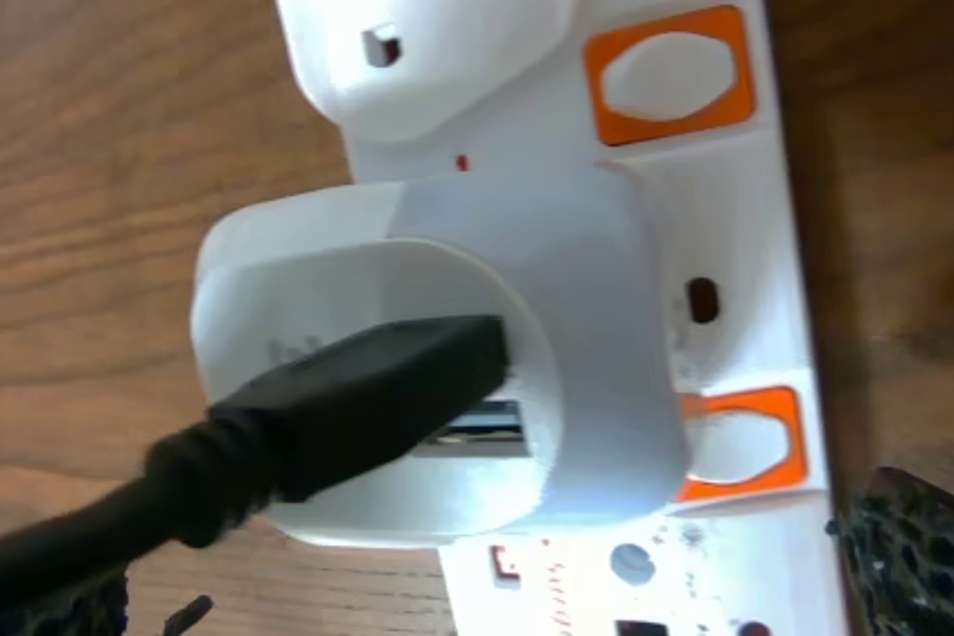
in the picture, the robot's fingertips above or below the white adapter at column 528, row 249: below
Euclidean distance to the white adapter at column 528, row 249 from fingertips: 0.04 meters
